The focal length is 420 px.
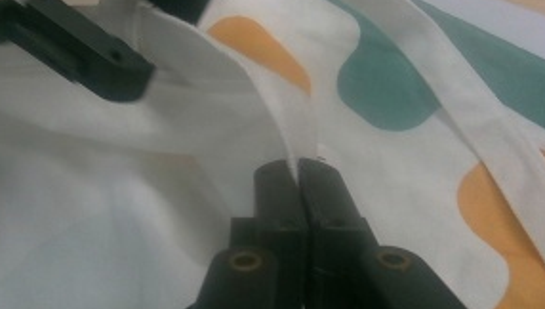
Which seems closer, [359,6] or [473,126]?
[473,126]

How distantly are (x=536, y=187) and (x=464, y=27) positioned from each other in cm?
9.6

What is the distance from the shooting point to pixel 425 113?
0.754 feet

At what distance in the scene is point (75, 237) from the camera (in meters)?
0.215

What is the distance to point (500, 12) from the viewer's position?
34.2cm

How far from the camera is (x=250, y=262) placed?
7.2 cm

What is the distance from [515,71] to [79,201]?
0.779ft

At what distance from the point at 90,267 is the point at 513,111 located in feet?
0.747

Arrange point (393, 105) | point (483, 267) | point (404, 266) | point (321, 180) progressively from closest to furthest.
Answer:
point (404, 266), point (321, 180), point (483, 267), point (393, 105)

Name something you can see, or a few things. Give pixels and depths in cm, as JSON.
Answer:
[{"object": "white strap", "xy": [408, 27], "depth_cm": 24.3}]

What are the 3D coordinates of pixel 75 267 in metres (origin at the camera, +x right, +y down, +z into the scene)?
(-0.102, 0.058, 0.206)

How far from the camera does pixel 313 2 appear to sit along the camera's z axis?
0.283 m

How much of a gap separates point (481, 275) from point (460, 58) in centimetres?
11.4

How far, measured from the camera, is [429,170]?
21.8cm

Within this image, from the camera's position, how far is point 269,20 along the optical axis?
28.5 centimetres

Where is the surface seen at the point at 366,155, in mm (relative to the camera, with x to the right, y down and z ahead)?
(52, 1, 231)

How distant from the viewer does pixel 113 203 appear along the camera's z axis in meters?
0.219
